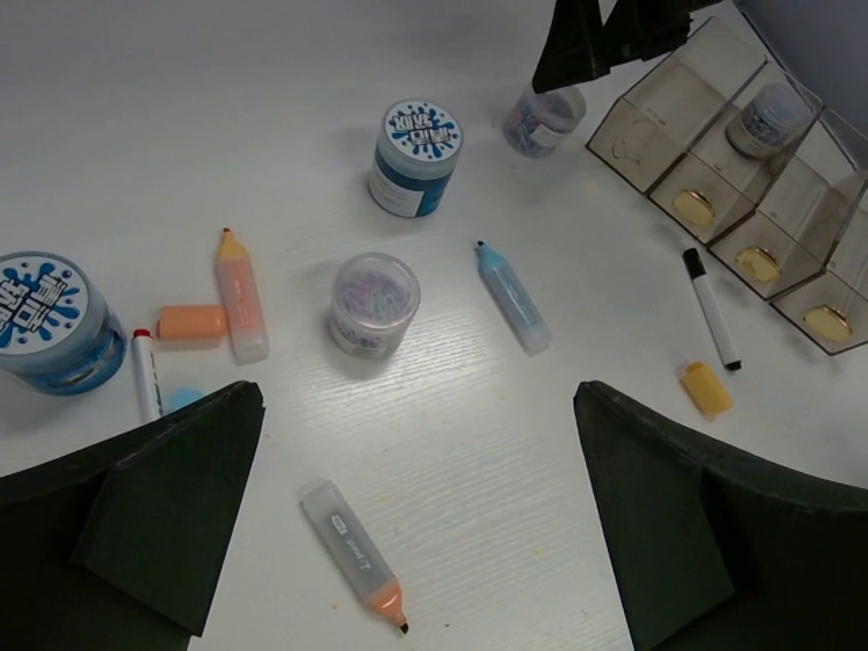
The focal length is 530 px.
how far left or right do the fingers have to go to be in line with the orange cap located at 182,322 16.0 centimetres to the left to line up with the orange cap located at 182,322.
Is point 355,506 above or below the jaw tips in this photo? Point 355,506 appears below the jaw tips in the photo.
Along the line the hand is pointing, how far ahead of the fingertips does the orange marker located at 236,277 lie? 18.3 centimetres in the pointing direction.
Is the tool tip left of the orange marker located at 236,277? no
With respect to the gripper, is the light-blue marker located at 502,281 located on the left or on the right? It's right for the light-blue marker located at 502,281.
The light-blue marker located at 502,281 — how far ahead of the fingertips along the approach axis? The light-blue marker located at 502,281 is 22.2 centimetres ahead.
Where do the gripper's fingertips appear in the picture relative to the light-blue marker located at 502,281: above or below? In the picture, the gripper's fingertips are below the light-blue marker located at 502,281.
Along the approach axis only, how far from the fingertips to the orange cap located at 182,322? 14.2 centimetres.
